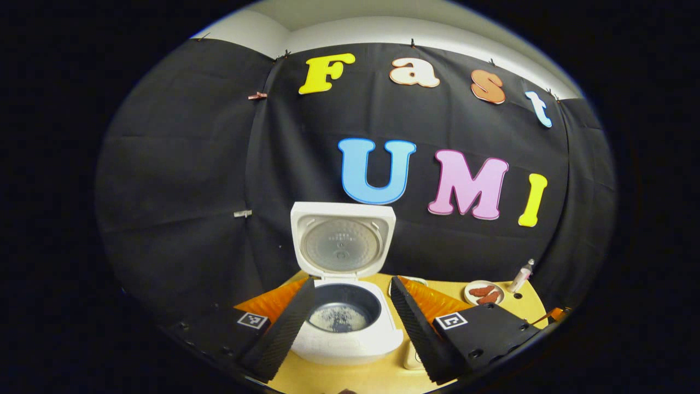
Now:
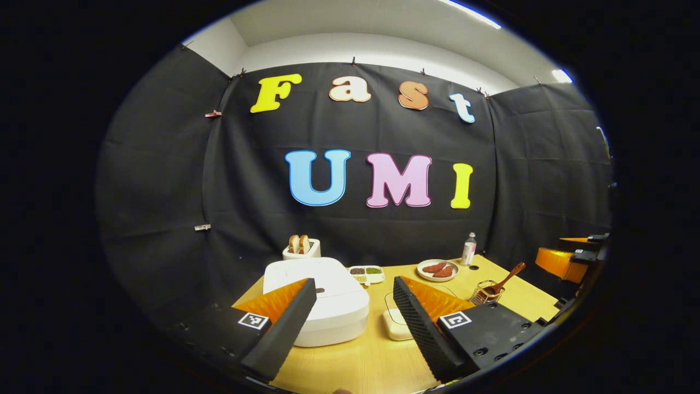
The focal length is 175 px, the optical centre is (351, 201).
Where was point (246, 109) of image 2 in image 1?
[294, 91]
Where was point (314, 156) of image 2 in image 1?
[372, 146]
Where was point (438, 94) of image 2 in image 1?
[514, 89]
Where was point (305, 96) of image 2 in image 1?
[361, 76]
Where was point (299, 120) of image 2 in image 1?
[355, 104]
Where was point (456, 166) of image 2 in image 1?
[532, 177]
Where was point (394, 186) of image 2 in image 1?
[463, 192]
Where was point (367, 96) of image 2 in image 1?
[435, 81]
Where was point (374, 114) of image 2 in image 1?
[445, 103]
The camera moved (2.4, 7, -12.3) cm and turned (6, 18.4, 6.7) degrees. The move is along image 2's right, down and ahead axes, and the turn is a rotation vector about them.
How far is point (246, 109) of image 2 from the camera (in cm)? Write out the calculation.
In image 1: (294, 91)
Lens distortion: too large to triangulate
Depth by eye ≈ 76.8 cm
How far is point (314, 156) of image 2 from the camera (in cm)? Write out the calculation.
In image 1: (372, 146)
Lens distortion: too large to triangulate
Depth by eye ≈ 84.0 cm
